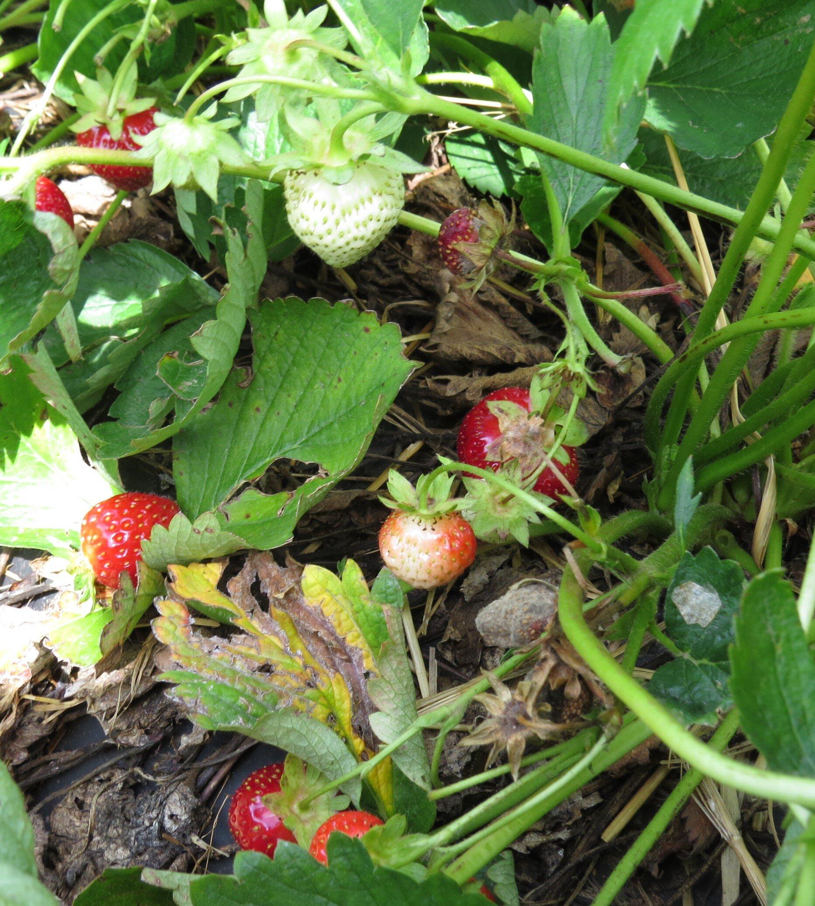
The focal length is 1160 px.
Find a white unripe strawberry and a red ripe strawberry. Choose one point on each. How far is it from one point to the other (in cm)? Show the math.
White unripe strawberry: at (344, 210), depth ≈ 28.2 cm
Red ripe strawberry: at (513, 441), depth ≈ 28.2 cm
Offset across the image ≈ 7.0 cm
Depth offset = 28.2 - 28.2 = 0.0 cm
Distance = √(offset across the image² + depth offset²) = √(7.0² + 0.0²) = 7.0 cm
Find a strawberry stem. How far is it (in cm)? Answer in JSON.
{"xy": [276, 81], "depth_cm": 25.4}
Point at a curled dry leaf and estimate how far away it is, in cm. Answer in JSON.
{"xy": [280, 649], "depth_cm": 29.5}
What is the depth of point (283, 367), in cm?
32.7
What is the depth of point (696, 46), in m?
0.31
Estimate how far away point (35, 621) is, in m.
0.33
